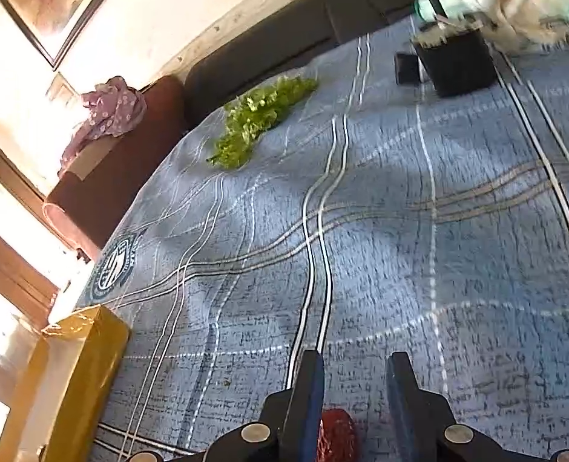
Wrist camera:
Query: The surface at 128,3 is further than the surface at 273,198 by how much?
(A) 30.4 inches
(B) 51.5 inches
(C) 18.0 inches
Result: (B)
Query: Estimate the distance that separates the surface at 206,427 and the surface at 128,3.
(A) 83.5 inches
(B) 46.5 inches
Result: (A)
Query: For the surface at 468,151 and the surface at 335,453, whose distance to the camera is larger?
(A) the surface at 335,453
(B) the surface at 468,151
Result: (B)
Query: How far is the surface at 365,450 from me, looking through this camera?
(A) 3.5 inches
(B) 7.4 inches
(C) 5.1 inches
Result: (C)
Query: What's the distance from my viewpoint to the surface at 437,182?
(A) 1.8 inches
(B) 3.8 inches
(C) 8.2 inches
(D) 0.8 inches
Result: (C)
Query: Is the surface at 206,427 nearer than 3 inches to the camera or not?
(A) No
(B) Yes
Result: (A)
